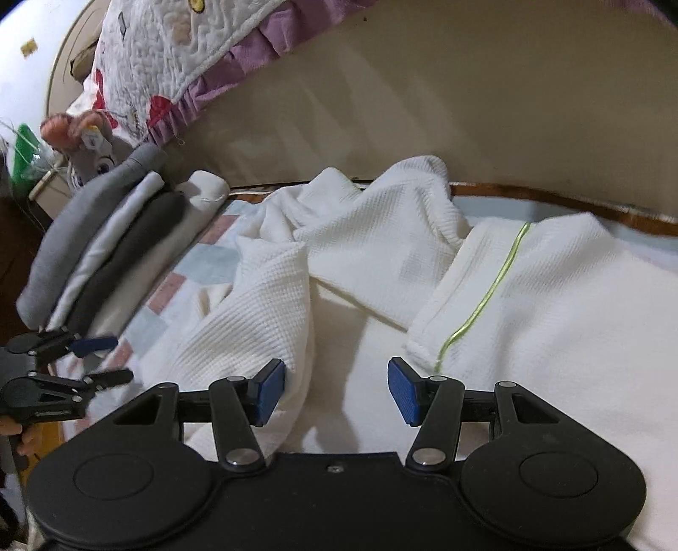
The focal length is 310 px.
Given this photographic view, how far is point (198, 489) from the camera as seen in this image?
0.043 metres

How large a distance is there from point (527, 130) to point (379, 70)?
13.7cm

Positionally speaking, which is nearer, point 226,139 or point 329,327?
point 329,327

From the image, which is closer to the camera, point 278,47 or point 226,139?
point 278,47

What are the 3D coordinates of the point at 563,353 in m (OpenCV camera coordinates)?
(0.123, 0.034, 0.134)

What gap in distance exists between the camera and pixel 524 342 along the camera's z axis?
15.0 centimetres

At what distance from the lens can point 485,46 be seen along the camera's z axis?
15.3cm

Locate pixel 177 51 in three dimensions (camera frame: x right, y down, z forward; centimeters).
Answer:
(-21.2, -32.0, 28.7)

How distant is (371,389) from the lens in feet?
0.578

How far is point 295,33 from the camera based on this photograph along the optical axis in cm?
21.7

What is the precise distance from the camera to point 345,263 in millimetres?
249

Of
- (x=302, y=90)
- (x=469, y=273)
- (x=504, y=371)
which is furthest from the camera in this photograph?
(x=302, y=90)

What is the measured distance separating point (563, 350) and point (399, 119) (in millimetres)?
240

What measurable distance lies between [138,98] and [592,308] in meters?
0.740

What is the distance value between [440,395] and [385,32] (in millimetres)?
262

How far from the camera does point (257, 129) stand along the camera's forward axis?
38.8cm

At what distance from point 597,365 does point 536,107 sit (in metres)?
0.182

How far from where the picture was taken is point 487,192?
0.246m

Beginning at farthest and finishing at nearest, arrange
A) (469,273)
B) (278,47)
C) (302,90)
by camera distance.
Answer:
(302,90), (278,47), (469,273)

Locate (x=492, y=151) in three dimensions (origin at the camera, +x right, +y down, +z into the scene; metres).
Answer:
(0.134, -0.119, 0.224)

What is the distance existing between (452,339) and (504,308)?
0.124 feet

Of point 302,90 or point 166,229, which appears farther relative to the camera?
point 166,229

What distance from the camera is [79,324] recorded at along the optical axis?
36.7cm
